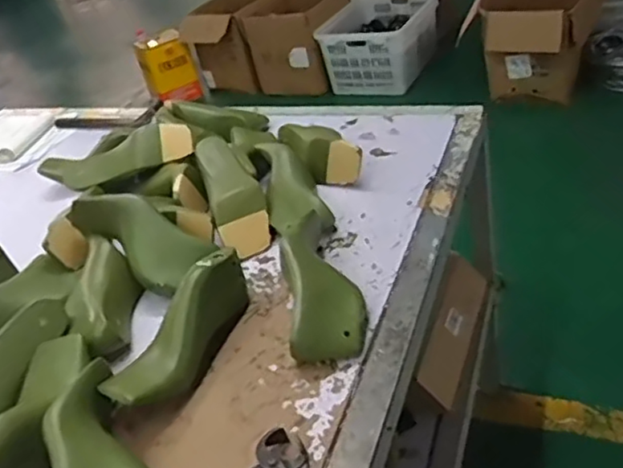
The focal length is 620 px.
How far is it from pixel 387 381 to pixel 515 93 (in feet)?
7.66

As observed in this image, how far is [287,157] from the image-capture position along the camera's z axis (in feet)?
3.05

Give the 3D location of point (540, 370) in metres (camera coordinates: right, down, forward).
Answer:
(0.500, 0.294, 1.362)

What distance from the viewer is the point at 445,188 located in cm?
89.2

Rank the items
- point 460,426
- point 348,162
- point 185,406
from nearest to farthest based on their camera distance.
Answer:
point 185,406 → point 348,162 → point 460,426

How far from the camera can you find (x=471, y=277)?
1.19 meters

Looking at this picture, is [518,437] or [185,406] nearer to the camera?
[185,406]

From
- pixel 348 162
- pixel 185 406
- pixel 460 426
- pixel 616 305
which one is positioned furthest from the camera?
pixel 616 305

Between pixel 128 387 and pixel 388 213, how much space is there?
416 mm

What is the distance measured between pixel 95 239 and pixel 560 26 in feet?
7.04

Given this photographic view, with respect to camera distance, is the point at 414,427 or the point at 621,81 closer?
the point at 414,427

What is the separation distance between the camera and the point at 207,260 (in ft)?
2.36

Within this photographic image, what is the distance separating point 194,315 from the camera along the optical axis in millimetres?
681

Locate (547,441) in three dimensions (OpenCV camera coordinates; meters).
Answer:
(0.500, 0.435, 1.332)

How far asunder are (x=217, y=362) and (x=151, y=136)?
45.7cm

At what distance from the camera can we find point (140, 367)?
0.66 metres

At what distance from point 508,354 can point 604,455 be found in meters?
0.27

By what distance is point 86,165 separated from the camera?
3.377 feet

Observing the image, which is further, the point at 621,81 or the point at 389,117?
the point at 621,81

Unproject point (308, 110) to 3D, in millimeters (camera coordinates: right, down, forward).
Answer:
(-5, -238, 1178)

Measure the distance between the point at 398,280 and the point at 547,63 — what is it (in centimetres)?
206.0

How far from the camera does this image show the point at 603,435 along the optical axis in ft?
4.30

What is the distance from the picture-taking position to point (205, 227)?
0.84 meters
